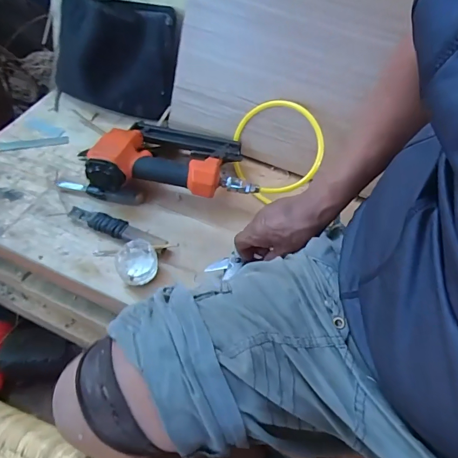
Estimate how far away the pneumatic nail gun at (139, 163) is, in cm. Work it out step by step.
Opposite edges: (85, 176), (256, 186)
True size ≈ 27.5 cm
Size in pixels = sqrt((256 - 85)^2 + (186 - 176)^2) = 171 px
Focal length ≈ 360 px
Distance from the camera = focal length * true size / size in pixels = 360 * 27.5 / 171 = 57.9 cm
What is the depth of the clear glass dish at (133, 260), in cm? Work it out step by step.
Opposite edges: (136, 239), (136, 286)
True size ≈ 6.4 cm
Size in pixels = 286 - 239 = 47 px
Distance from the camera = focal length * true size / size in pixels = 360 * 6.4 / 47 = 49.0 cm
